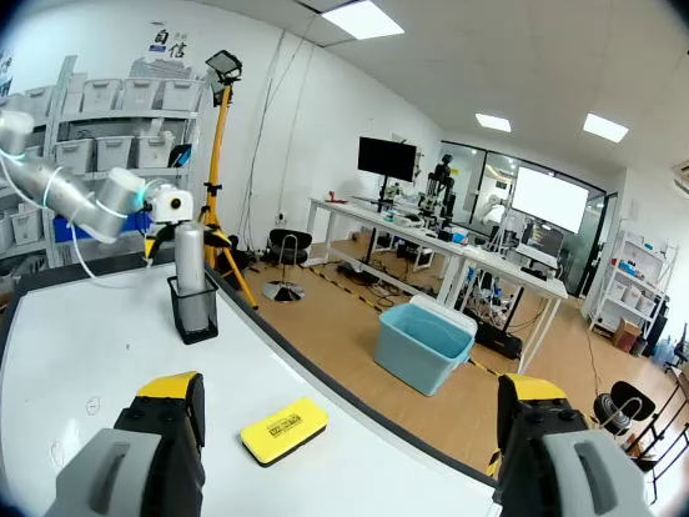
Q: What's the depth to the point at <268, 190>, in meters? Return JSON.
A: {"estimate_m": 2.78}
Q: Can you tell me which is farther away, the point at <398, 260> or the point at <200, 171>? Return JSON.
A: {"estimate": "point at <398, 260>"}
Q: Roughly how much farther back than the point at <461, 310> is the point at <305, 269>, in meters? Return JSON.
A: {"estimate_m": 0.69}
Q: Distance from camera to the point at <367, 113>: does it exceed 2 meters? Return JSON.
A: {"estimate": true}
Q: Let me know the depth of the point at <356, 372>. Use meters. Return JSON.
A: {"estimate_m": 1.46}
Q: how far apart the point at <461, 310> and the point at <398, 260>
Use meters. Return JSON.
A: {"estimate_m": 1.64}
